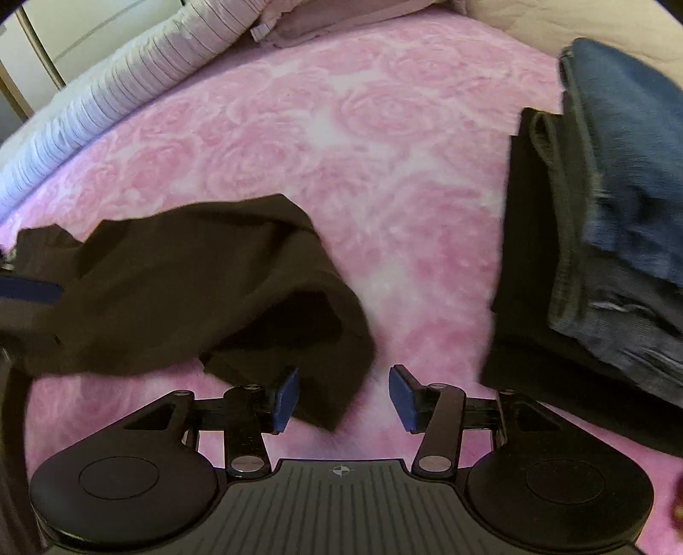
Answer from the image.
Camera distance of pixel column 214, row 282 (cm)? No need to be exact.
Roughly 20 cm.
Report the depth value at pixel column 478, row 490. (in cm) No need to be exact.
Roughly 4 cm.
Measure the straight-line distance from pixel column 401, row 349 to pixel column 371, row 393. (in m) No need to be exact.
Roughly 0.03 m.
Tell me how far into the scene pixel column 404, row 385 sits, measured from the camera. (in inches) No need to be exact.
Roughly 4 in.
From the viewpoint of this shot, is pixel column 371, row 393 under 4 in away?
No.
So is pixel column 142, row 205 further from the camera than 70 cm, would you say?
No.
